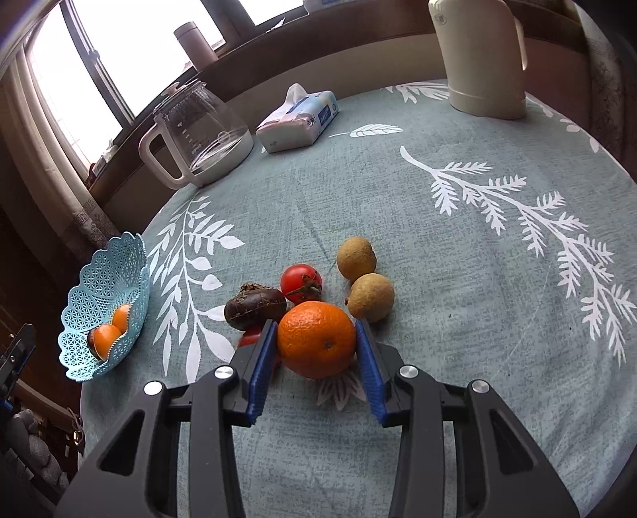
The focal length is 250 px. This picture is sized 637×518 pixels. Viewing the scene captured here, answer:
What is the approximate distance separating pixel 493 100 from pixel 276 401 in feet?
1.290

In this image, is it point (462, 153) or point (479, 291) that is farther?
point (462, 153)

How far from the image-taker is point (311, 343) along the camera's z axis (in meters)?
0.104

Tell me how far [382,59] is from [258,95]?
0.305 meters

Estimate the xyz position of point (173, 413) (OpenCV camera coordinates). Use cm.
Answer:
(-4.8, 5.1, 6.0)

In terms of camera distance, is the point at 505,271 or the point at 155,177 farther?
the point at 155,177

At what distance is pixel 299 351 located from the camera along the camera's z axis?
0.341ft

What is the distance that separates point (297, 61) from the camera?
0.414m

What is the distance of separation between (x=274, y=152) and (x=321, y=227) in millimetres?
226

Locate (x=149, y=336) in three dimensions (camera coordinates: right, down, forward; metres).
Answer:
(-0.185, 0.082, 0.216)

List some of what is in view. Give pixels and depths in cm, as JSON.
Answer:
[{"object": "tangerine", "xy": [317, 339], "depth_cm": 10.4}, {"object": "dark passion fruit", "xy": [255, 308], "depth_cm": 13.9}, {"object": "red tomato", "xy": [301, 281], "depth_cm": 15.3}, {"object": "table", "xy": [458, 279], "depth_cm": 13.0}]

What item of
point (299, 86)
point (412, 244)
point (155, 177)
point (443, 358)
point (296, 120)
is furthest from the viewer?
point (155, 177)

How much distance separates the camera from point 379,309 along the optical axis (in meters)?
0.124

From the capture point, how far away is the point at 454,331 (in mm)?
114

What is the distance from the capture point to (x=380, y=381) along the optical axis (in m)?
0.073

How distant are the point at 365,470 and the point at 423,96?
18.53 inches

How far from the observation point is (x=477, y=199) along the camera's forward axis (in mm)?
155

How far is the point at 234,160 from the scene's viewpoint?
404mm
